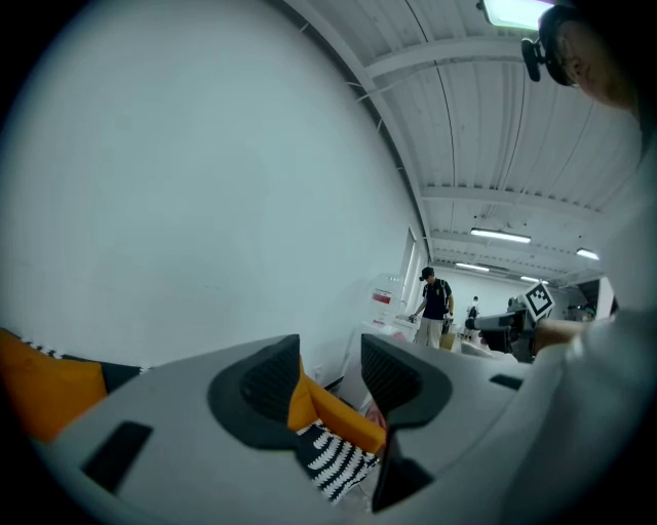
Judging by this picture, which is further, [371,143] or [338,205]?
[371,143]

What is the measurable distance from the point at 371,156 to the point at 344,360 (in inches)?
77.24

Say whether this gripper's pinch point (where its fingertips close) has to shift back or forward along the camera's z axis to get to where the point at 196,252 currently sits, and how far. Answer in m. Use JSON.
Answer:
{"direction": "forward", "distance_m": 0.331}

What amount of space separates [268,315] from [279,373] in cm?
71.9

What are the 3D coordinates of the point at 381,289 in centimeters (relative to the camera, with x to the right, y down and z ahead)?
(45.6, 24.3, 130.7)

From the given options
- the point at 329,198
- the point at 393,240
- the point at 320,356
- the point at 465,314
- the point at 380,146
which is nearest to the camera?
the point at 329,198

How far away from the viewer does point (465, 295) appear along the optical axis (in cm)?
432.5

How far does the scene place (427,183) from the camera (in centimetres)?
196.3

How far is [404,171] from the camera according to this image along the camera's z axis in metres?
1.88

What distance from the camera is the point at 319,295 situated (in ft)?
3.19

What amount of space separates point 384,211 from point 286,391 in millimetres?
1684

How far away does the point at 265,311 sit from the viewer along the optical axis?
0.69 meters

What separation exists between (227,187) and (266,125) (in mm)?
341

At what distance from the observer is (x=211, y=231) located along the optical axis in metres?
0.47

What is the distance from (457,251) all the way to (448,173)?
374.6cm

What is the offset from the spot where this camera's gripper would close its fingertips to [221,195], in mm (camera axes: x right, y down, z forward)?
(-401, -297, 362)

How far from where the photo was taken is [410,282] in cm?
363.8

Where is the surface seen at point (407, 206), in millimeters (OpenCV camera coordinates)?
(1192, -855, 2159)

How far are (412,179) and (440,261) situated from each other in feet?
15.54

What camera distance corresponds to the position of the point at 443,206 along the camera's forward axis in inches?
92.80

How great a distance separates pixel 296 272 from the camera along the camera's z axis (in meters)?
0.80

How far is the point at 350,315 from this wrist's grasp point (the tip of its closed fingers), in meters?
1.30

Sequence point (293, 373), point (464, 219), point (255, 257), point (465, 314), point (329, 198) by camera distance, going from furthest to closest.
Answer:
point (465, 314)
point (464, 219)
point (329, 198)
point (255, 257)
point (293, 373)

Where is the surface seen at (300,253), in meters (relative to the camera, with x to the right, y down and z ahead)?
(-0.152, -0.044, 0.801)

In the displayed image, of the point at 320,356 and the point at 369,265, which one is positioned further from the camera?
the point at 369,265

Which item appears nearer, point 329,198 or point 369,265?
point 329,198

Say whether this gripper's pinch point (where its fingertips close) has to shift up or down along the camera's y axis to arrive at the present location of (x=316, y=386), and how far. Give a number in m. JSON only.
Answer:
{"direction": "down", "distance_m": 0.622}
